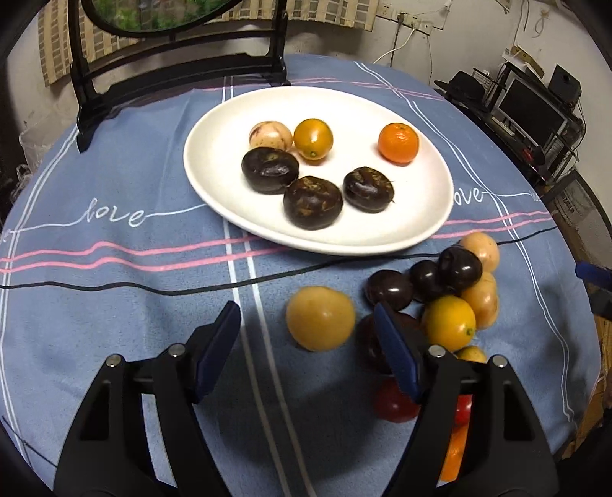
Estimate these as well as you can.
(1) Teleop here, how wide is the yellow fruit at [319, 316] so I can set the jaws?
A) 38 mm B) 26 mm
Solution: A)
(2) Okay, the yellow fruit at [319, 316] versus the orange at [398, 140]: which one's closer to the camera?
A) the yellow fruit B) the orange
Solution: A)
(3) What is the distance between the camera and the pale speckled fruit at [472, 353]?
A) 41 mm B) 118 mm C) 58 mm D) 83 mm
Solution: B)
